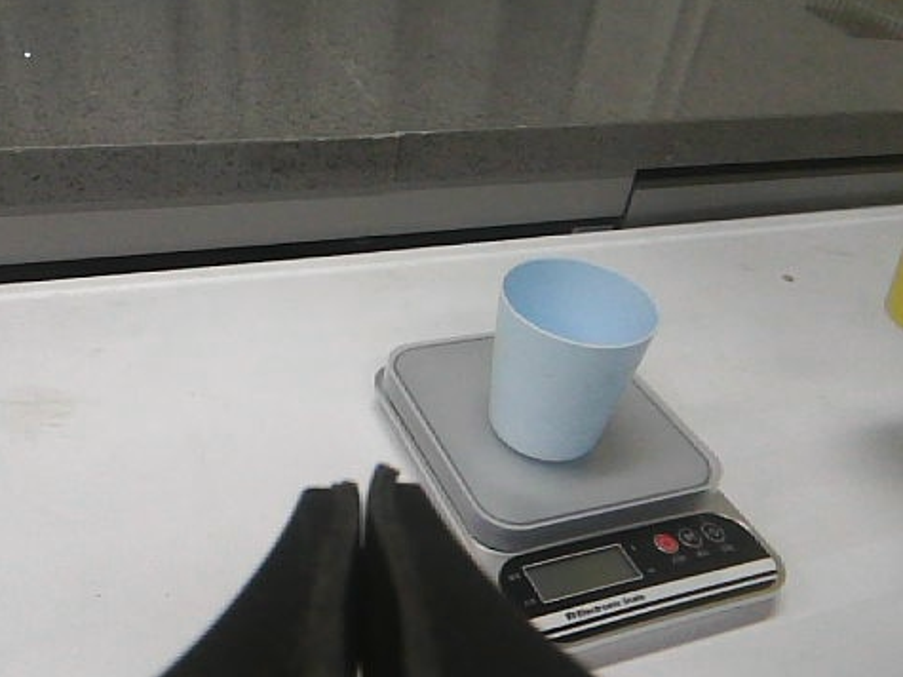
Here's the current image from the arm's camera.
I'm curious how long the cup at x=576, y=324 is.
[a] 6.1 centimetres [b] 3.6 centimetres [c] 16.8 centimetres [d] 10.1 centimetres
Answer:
[d]
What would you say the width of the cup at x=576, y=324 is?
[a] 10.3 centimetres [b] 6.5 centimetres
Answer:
[b]
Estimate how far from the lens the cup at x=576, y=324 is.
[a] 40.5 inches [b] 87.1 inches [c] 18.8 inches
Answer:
[c]
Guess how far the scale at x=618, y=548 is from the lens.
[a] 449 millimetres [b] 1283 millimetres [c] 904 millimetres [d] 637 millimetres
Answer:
[a]
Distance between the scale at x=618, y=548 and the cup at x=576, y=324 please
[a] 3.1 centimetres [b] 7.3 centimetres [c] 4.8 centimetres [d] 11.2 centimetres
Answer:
[d]
